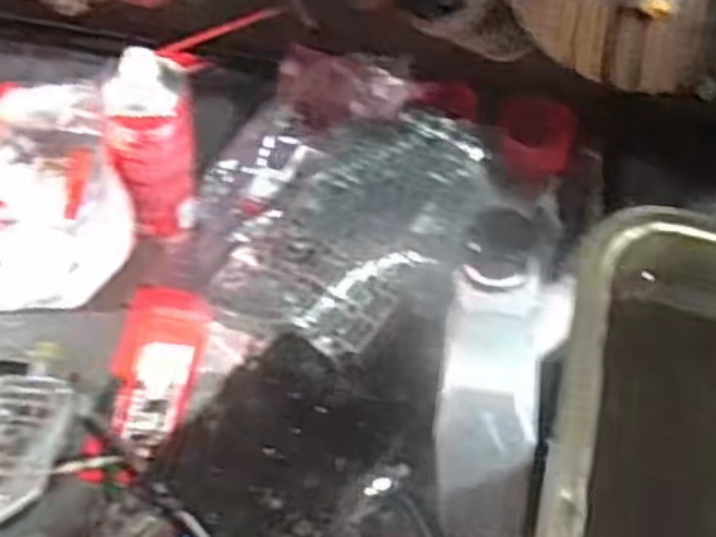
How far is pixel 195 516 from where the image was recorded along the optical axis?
686 millimetres

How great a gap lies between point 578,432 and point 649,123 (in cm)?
34.5

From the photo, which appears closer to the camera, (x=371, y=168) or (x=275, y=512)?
(x=275, y=512)

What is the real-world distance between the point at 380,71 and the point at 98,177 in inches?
10.44

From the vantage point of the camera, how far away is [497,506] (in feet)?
2.076

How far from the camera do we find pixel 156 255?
32.09 inches

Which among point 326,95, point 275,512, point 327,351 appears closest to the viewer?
point 275,512

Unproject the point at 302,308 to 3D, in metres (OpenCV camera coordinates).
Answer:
(-0.041, 0.029, 0.755)

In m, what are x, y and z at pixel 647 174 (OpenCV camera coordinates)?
(0.253, -0.082, 0.818)

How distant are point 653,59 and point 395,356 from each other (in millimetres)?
304

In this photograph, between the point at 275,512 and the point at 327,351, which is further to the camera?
the point at 327,351

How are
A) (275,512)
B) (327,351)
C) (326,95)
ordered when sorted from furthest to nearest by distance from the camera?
(326,95), (327,351), (275,512)

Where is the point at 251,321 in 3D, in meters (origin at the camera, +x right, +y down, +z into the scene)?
(-0.080, 0.039, 0.757)

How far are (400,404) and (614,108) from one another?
319 mm

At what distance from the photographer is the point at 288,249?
0.781 m

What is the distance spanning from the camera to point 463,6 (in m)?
0.607

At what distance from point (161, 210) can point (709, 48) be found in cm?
43.3

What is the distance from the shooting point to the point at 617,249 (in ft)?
2.141

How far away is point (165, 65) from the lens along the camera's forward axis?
2.344 ft

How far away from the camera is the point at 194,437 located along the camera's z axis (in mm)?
732

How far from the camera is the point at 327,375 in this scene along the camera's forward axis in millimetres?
742

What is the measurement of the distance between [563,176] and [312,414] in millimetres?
311
